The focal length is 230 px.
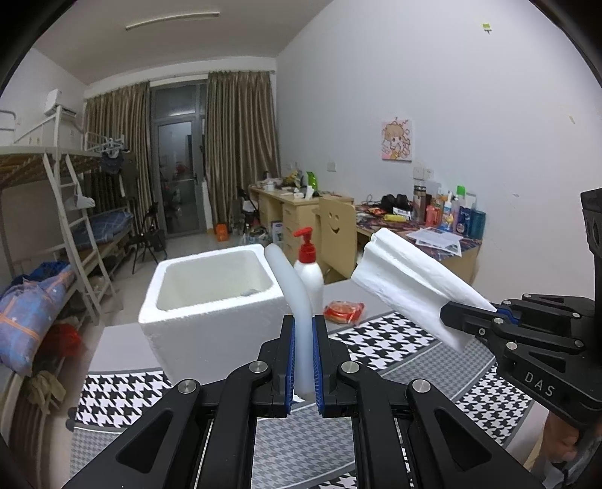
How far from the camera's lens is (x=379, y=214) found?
4.384 ft

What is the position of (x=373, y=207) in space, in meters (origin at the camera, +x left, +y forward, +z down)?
(-0.472, 1.484, -0.366)

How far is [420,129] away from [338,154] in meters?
1.01

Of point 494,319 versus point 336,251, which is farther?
point 336,251

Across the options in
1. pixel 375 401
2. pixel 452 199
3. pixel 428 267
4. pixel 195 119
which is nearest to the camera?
pixel 375 401

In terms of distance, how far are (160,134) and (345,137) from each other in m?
2.96

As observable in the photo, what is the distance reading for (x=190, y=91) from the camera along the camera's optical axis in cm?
270.0

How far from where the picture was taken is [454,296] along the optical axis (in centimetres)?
14.0

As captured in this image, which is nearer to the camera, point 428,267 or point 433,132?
point 428,267

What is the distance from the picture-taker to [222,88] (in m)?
2.76

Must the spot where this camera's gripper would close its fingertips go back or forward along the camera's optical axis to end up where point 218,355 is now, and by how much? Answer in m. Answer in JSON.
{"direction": "forward", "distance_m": 0.110}

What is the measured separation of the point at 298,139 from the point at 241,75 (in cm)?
170.2

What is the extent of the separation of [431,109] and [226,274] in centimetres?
150.0

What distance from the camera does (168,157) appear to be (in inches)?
118.25

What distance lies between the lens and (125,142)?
2384 millimetres

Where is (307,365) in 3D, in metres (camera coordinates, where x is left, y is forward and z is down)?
(-0.002, 0.102, 0.049)

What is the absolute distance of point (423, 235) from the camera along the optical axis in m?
0.98

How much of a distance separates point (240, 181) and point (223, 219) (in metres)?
0.66

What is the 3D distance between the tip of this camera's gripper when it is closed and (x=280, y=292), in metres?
0.12

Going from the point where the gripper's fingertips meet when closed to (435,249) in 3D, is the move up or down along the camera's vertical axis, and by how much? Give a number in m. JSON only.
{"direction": "up", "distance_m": 0.086}

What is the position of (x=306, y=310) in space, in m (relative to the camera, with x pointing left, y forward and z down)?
(-0.002, 0.117, 0.025)

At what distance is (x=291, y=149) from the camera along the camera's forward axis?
3.08 m

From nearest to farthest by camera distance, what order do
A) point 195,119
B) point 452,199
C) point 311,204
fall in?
point 452,199, point 311,204, point 195,119

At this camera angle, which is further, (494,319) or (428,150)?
(428,150)

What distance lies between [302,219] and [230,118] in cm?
251.5

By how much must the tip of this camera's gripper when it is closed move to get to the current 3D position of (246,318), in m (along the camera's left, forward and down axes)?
(0.059, 0.106, 0.025)

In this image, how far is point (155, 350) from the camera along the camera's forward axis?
0.21m
